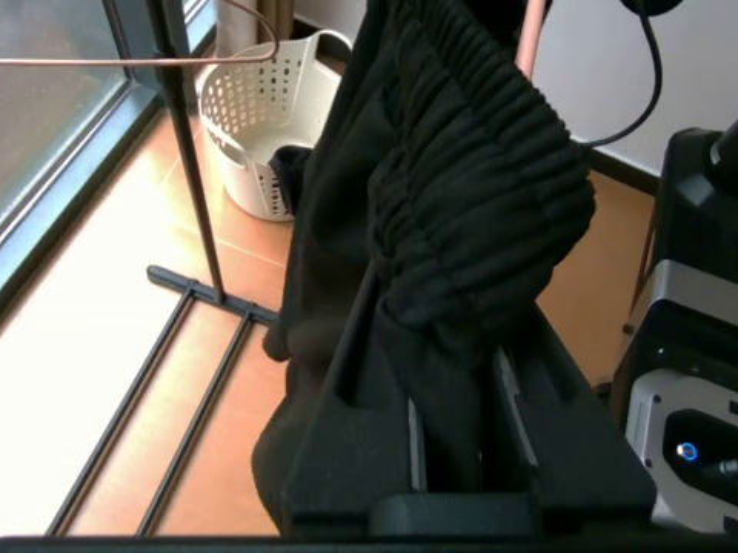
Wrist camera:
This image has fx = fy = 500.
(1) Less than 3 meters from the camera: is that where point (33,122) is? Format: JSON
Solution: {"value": true}
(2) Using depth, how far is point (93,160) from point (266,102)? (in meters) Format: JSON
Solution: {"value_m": 0.49}
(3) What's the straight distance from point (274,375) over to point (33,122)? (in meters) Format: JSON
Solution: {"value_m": 0.83}
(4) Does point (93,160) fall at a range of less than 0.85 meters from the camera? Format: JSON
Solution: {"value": false}
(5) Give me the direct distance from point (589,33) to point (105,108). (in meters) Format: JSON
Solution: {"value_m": 1.36}
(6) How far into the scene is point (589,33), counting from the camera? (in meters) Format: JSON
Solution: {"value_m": 1.34}
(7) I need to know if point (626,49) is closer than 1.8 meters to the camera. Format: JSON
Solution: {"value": true}
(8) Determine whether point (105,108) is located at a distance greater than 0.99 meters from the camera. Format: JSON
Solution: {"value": true}
